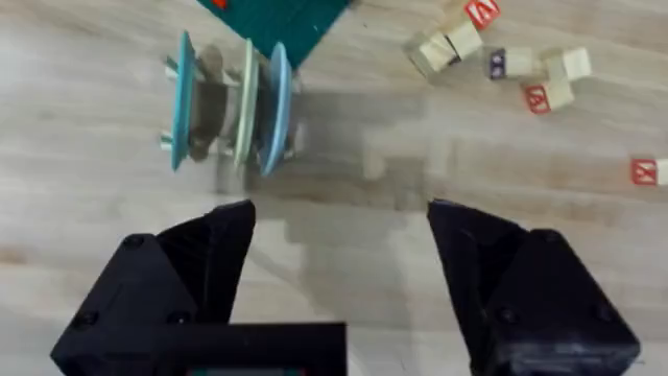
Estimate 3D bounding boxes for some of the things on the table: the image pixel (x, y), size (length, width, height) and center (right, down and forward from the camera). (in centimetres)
- wooden letter block: [431, 53], [3.9, 3.4, 3.1], [10.0, -13.8, 39.5] cm
- wooden letter block: [517, 62], [6.6, 3.0, 3.2], [20.6, -13.3, 41.2] cm
- wooden letter block: [573, 65], [3.8, 3.4, 3.2], [25.6, -13.7, 41.9] cm
- wooden letter block: [544, 97], [3.4, 3.4, 3.1], [23.7, -10.3, 41.9] cm

